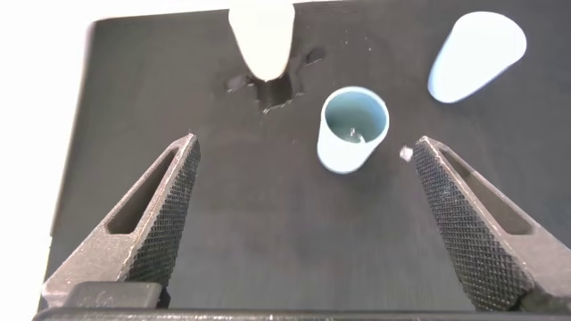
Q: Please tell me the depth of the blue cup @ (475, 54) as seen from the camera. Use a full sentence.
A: The camera sees the blue cup @ (475, 54) at a depth of 0.32 metres.
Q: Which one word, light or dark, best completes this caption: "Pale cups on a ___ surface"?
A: Dark
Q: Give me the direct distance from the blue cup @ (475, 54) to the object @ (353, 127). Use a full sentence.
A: Going straight from the blue cup @ (475, 54) to the object @ (353, 127) covers 0.16 metres.
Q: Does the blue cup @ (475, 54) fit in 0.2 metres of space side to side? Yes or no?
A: yes
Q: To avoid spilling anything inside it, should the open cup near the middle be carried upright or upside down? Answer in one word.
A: Upright
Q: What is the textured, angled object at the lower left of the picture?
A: A gripper finger
